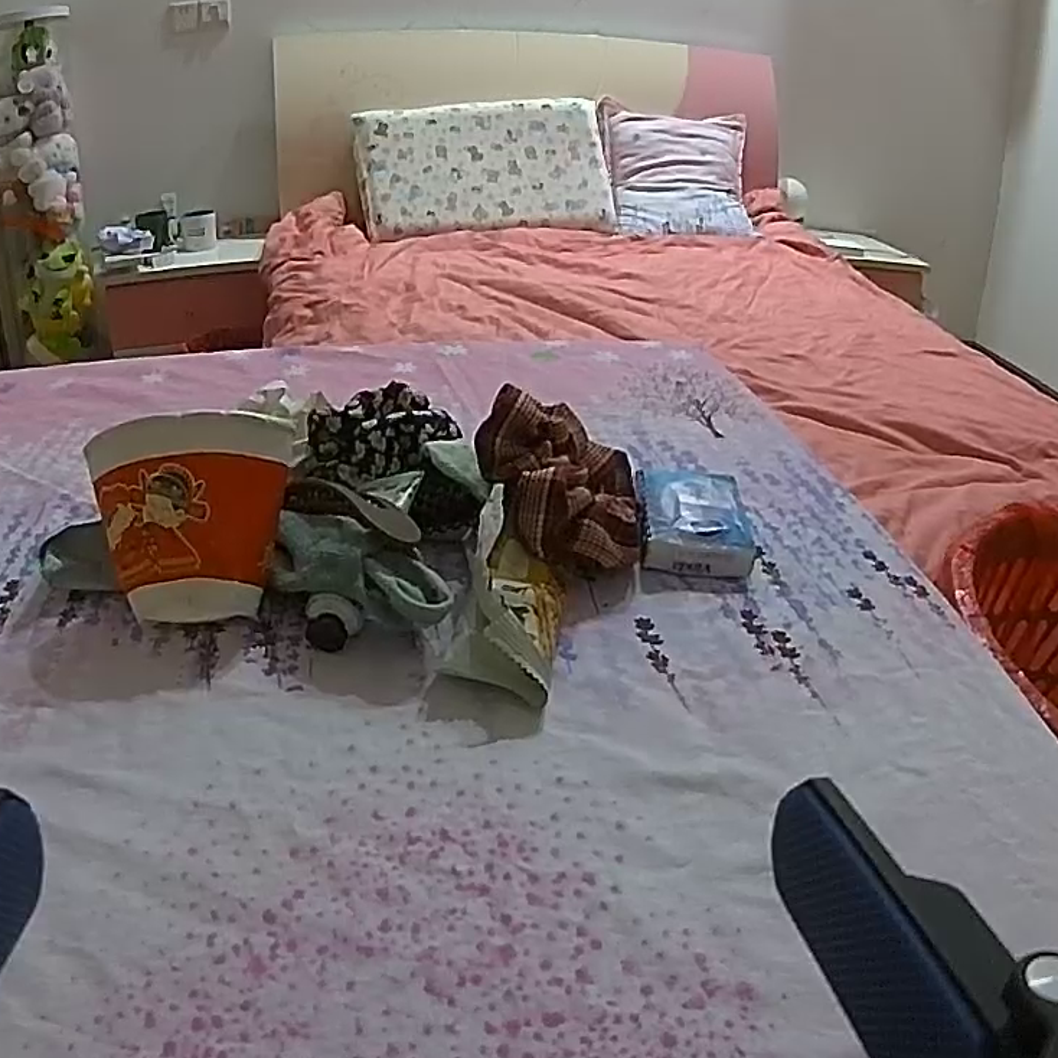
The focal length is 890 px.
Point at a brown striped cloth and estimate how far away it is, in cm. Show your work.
Pixel: (572, 503)
Edges: (483, 424), (640, 553)
Size in the image = √((640 - 483)² + (553 - 424)²) = 203 px
Physical size ≈ 9.2 cm
Depth = focal length × physical size / size in the image = 890 × 9.2 / 203 = 40.3 cm
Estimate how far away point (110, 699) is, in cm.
32.9
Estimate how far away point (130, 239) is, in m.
2.10
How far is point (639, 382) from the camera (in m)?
0.61
